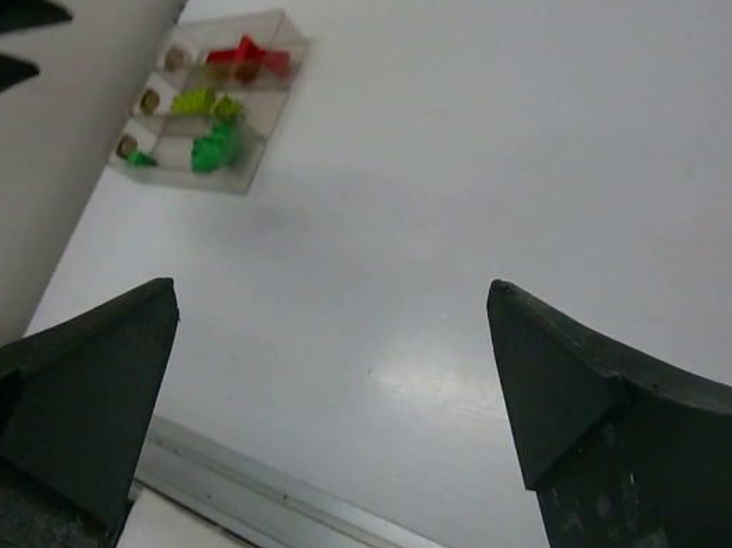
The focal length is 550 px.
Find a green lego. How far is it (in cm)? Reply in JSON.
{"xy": [220, 150], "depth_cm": 66.5}
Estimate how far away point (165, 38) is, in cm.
88.6
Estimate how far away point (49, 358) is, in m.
0.090
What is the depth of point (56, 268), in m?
0.847
